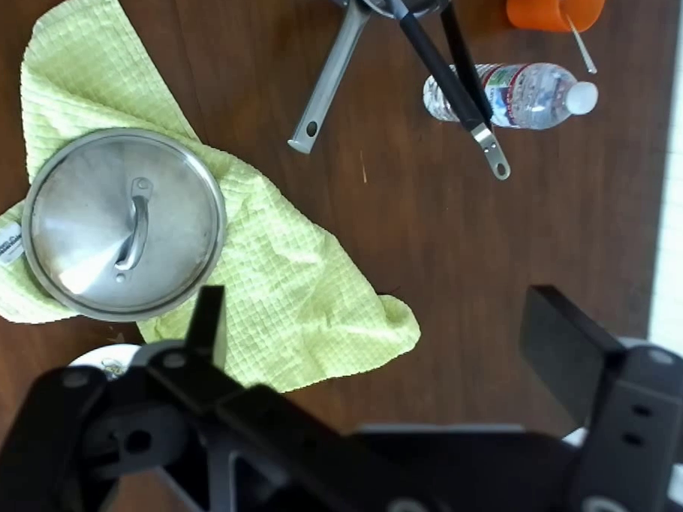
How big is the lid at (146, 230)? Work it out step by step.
Real span ≈ 18.7 cm
Opposite edges: (26, 201), (220, 248)
Apparent span = √((220 - 26)² + (248 - 201)²) = 200 px
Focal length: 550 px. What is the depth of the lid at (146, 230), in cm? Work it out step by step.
Depth = focal length · real span / apparent span = 550 · 18.7 / 200 = 51.4 cm
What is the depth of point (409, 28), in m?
0.503
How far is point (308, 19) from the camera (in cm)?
57.1
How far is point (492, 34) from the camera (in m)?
0.679
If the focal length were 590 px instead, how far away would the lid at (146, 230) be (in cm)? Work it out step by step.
Depth = focal length · real span / apparent span = 590 · 18.7 / 200 = 55.2 cm
